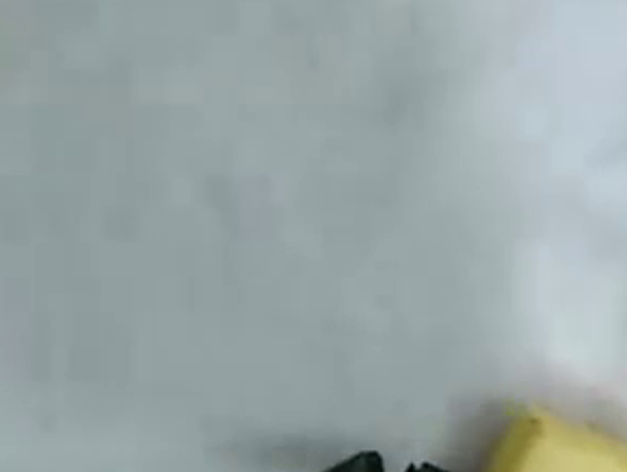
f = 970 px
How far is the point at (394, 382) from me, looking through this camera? 11.7cm.
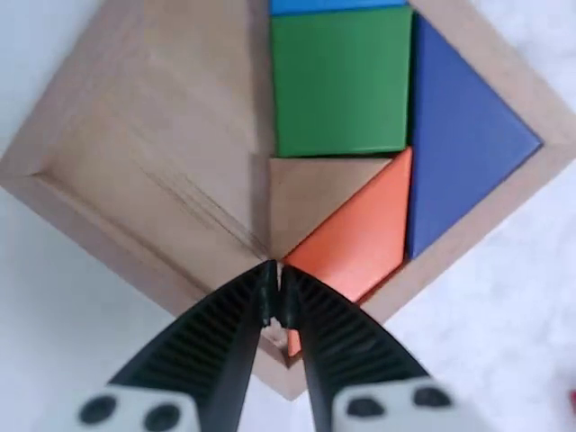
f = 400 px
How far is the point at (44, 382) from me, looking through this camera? 14.2cm.
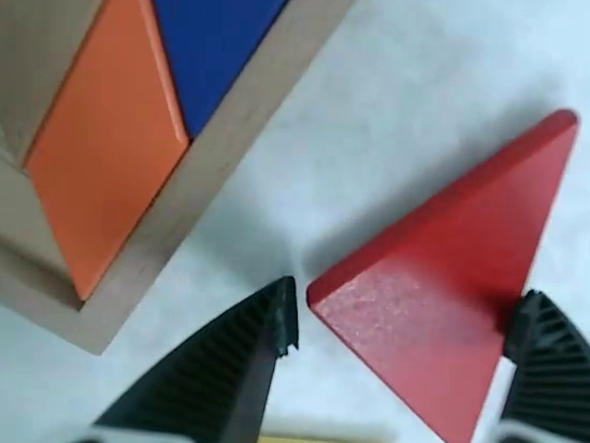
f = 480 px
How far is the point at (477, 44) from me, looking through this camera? 9.2cm.
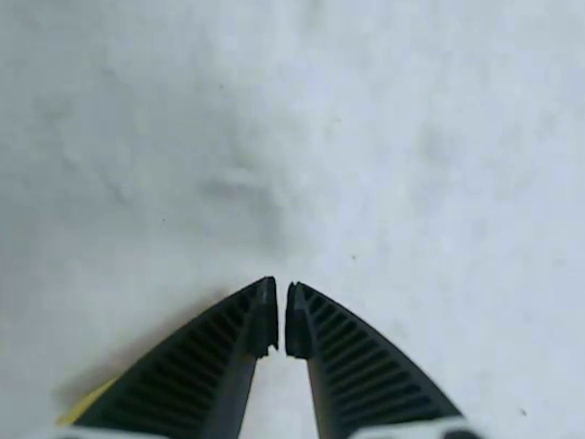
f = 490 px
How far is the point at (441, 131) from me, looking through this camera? 12.1cm.
